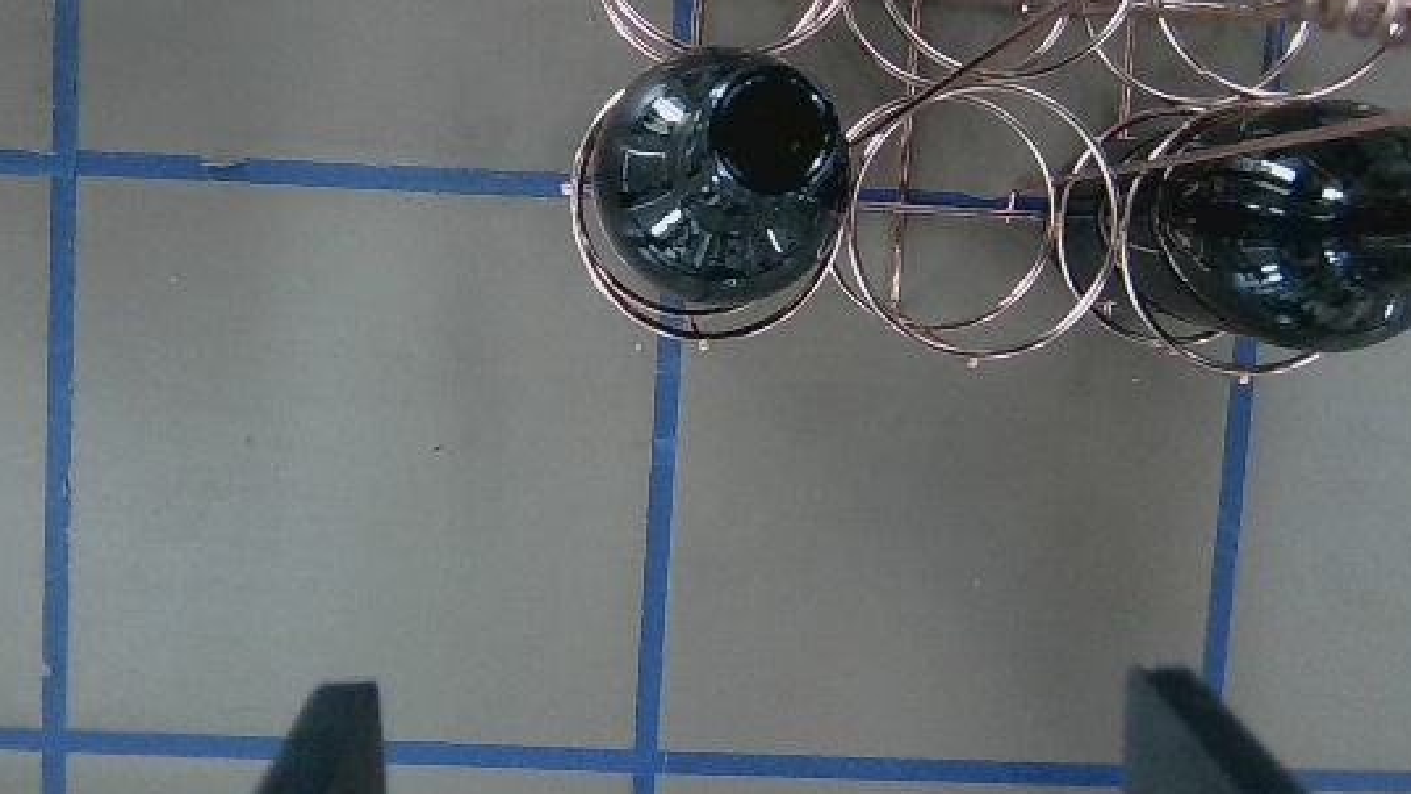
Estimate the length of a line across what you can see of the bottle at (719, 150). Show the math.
Physical size ≈ 6.8 cm
Endpoints: (719, 48), (719, 303)
Size in the image = 303 - 48 = 255 px
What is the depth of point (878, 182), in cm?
49.2
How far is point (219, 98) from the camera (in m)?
0.48
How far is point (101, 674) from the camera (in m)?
0.50
